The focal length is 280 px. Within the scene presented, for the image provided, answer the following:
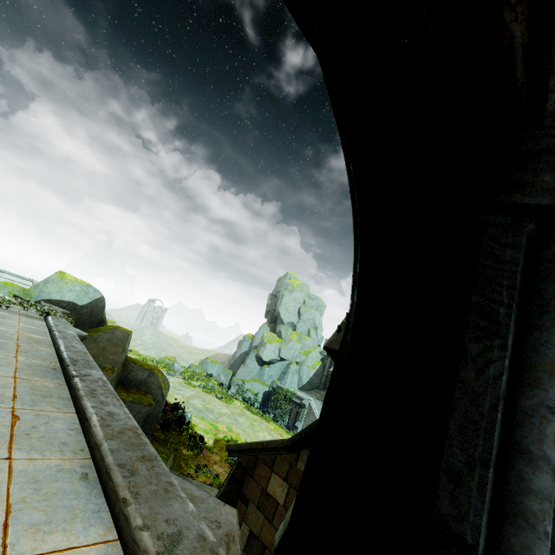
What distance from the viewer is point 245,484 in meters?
6.91

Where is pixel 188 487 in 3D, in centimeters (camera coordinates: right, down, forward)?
(-99, 234, 309)

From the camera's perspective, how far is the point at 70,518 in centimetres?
243

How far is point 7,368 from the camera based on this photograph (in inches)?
199

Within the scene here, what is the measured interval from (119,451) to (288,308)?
40797 millimetres

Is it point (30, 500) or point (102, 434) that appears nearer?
point (30, 500)

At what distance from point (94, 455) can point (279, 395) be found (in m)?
33.3

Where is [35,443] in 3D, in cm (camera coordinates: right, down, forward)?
(-283, 195, 325)

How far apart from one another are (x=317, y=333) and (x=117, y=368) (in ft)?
103

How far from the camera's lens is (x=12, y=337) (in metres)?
6.96

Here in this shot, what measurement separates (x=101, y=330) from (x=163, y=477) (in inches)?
547

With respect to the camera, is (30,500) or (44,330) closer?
(30,500)

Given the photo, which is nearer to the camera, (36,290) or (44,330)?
(44,330)

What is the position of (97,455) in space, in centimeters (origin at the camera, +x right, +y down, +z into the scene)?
(-206, 204, 317)

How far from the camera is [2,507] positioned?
229 cm

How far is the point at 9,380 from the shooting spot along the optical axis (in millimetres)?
4602

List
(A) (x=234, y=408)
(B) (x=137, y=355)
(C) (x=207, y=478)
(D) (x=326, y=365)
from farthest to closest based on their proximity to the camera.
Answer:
1. (D) (x=326, y=365)
2. (B) (x=137, y=355)
3. (A) (x=234, y=408)
4. (C) (x=207, y=478)

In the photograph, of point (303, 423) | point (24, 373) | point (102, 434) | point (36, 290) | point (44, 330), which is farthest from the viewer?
point (303, 423)

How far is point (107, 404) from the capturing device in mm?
4445

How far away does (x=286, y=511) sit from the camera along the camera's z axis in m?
5.96

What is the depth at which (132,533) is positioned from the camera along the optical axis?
225cm

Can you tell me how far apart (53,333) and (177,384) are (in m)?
22.0

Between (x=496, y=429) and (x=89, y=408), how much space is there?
5.05 metres
